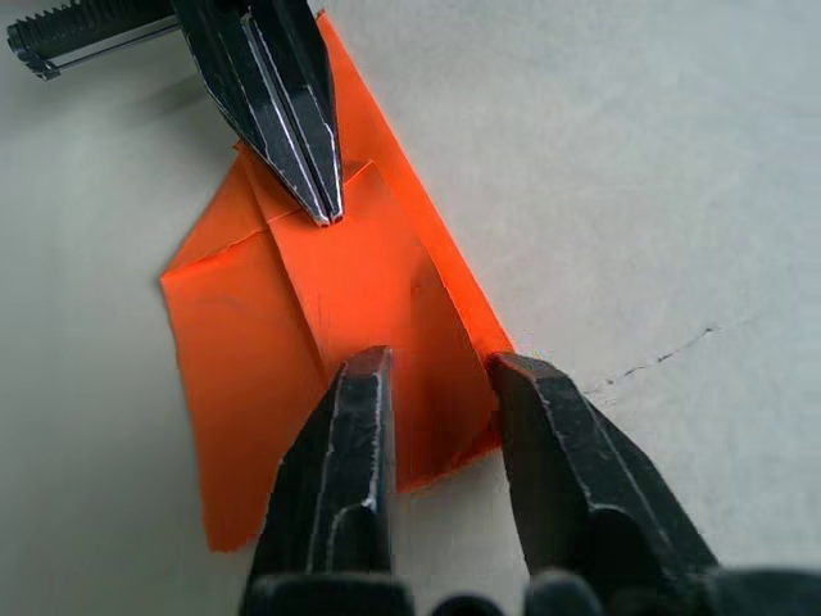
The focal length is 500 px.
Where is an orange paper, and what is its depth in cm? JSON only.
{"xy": [275, 298], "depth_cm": 12.7}
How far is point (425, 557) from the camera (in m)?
0.10
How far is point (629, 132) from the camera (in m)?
0.13
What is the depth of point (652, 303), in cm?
10.9
